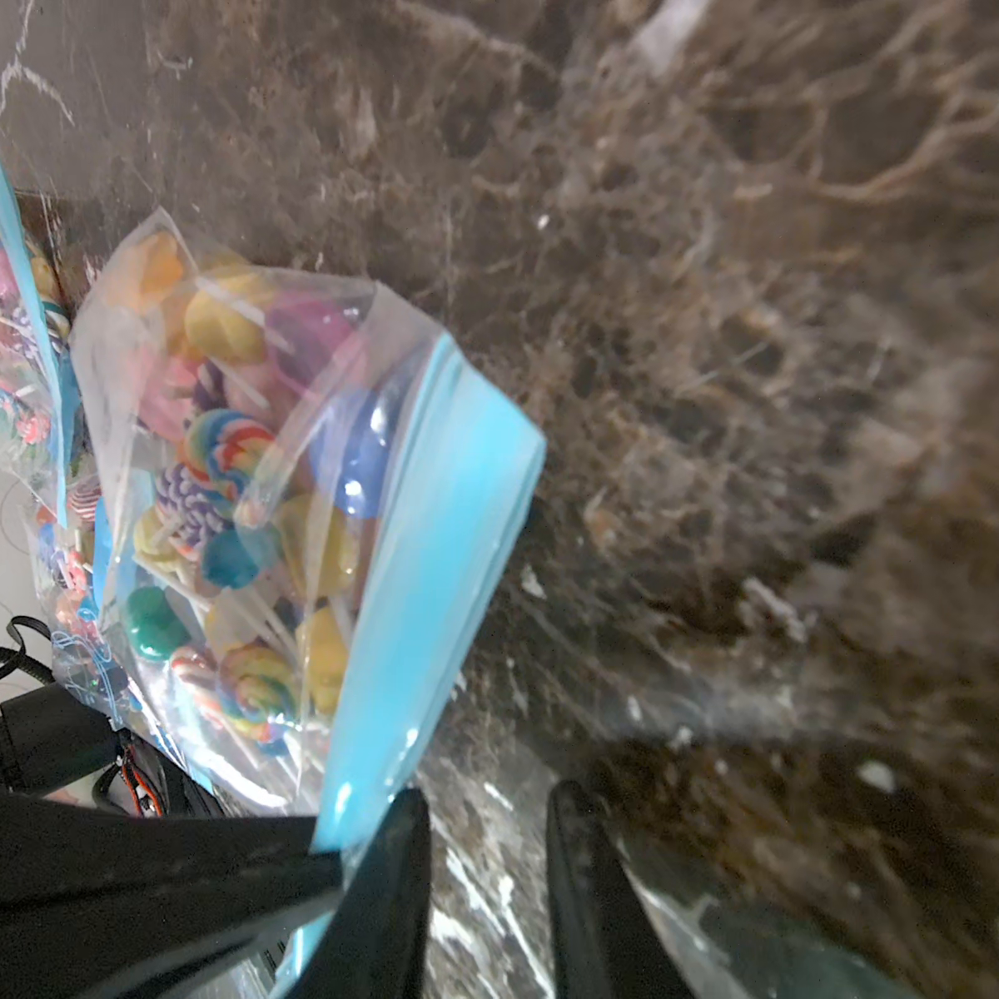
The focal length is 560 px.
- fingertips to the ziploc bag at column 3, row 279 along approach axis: 0.226 metres
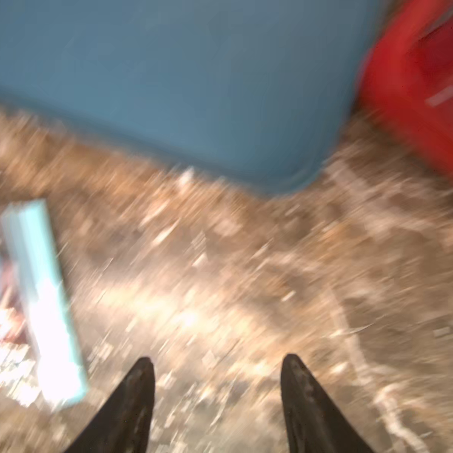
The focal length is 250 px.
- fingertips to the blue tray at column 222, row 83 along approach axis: 0.136 metres
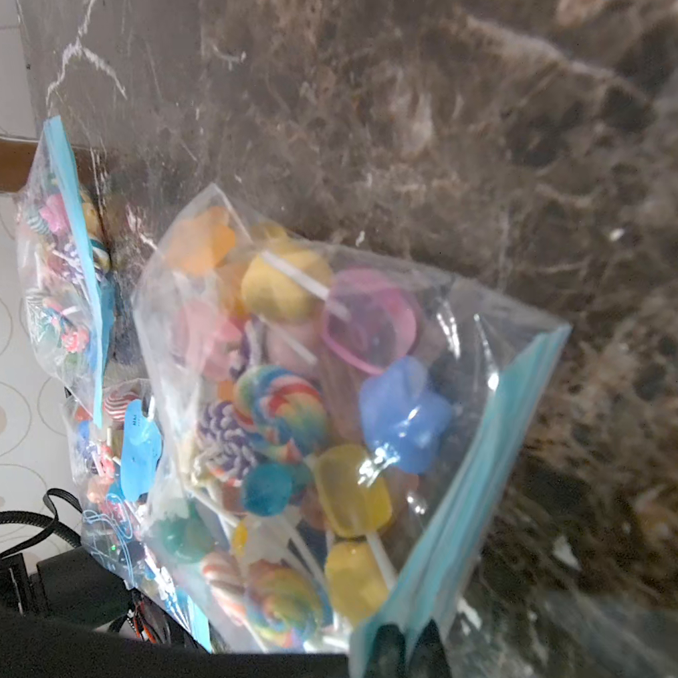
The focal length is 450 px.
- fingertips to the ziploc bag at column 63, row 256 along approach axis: 0.218 metres
